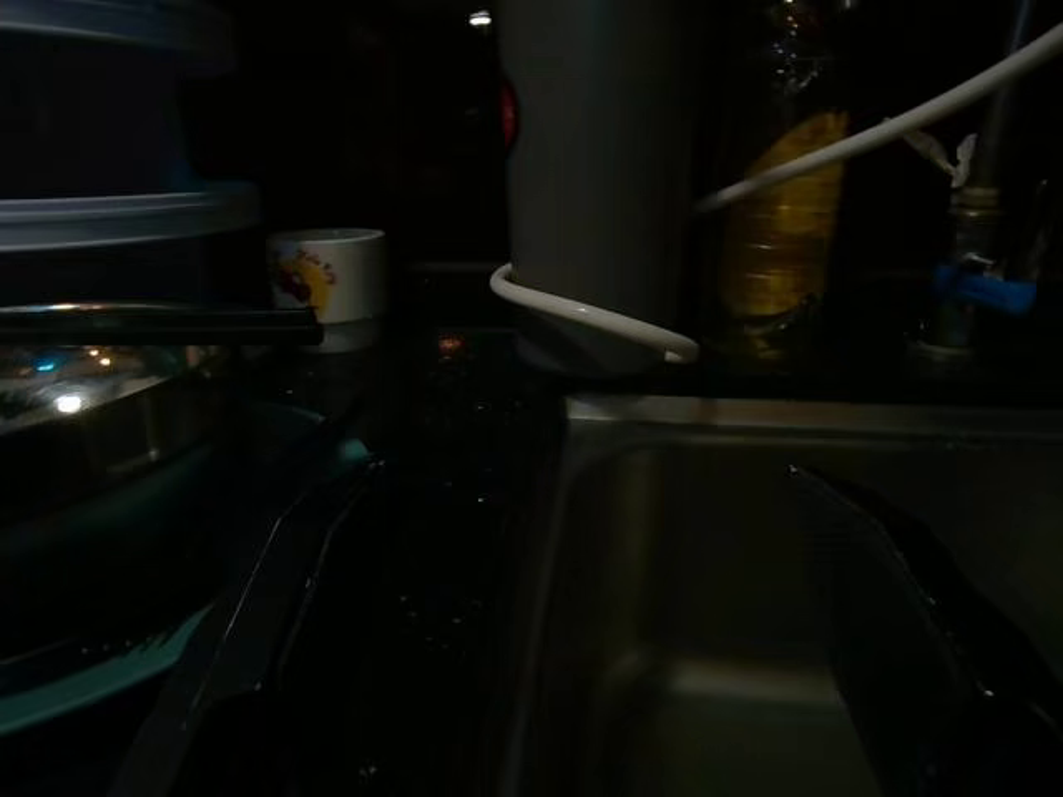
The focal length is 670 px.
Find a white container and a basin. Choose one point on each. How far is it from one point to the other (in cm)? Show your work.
White container: pixel (329, 273), depth ≈ 45.9 cm
Basin: pixel (676, 679), depth ≈ 44.1 cm
Offset across the image ≈ 35.8 cm
Depth offset = 45.9 − 44.1 = 1.8 cm
Total distance = √(offset across the image² + depth offset²) = √(35.8² + 1.8²) = 35.8 cm
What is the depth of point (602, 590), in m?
0.40
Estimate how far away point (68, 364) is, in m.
0.25
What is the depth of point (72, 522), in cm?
18.8
